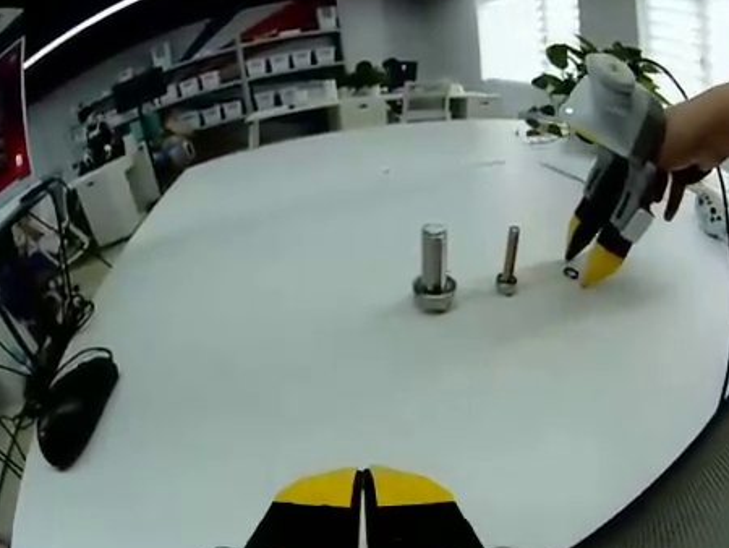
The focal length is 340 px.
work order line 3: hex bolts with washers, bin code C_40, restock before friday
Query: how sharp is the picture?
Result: a bit soft and blurry
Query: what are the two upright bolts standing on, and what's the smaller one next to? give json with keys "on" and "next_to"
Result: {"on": "white table", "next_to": "larger bolt"}
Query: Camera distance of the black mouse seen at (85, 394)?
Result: 7.8 in
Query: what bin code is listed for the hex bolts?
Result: C_40
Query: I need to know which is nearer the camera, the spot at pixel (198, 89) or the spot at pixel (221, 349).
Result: the spot at pixel (221, 349)
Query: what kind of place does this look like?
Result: it looks like an office or lab room with a big white table and shelves at the back.
